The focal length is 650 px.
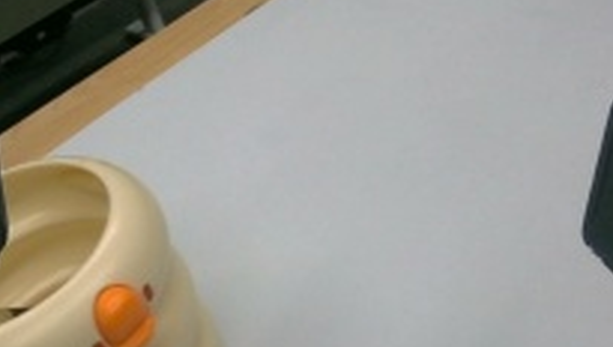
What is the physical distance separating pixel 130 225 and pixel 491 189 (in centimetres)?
18.7

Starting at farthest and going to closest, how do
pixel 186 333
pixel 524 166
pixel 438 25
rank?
pixel 438 25 → pixel 524 166 → pixel 186 333

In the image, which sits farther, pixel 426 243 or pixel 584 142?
pixel 584 142

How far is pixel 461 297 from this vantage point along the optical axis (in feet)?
0.912

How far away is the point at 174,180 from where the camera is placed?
377 mm

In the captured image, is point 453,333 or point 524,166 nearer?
point 453,333

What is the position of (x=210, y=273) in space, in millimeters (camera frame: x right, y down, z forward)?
(-47, 48, 314)

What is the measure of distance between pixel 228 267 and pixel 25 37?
6.951ft

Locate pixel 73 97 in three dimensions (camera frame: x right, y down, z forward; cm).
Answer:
(-19.5, -6.4, 52.5)

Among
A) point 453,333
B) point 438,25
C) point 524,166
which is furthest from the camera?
point 438,25

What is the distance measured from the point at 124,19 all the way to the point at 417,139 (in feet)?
6.813

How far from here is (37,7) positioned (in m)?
1.805

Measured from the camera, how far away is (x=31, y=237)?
259 millimetres

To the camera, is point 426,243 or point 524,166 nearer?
point 426,243

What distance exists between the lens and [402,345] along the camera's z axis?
26.6cm

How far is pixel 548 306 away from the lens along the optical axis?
0.267 metres

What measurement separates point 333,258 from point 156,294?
120 mm

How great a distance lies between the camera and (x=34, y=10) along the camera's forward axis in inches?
70.78

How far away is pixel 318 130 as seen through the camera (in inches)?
15.22

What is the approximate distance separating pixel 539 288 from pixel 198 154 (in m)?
0.208

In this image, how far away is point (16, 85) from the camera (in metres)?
2.035

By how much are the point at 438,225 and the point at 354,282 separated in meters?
0.050

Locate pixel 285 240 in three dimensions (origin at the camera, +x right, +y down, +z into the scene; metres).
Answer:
(-0.011, 0.033, 0.322)
